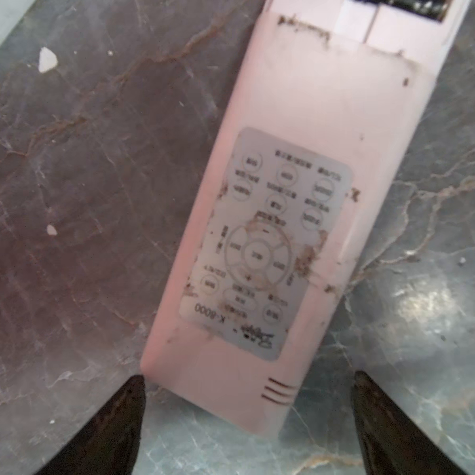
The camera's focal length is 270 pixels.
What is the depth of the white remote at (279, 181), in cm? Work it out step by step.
Physical size ≈ 5.3 cm
Opposite edges: (211, 153), (374, 221)
Apparent size = √((374 − 211)² + (221 − 153)²) = 177 px
Depth = focal length × physical size / apparent size = 270 × 5.3 / 177 = 8.1 cm
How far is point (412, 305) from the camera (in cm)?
9.4
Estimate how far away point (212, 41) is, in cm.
9.6
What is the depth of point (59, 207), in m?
0.11
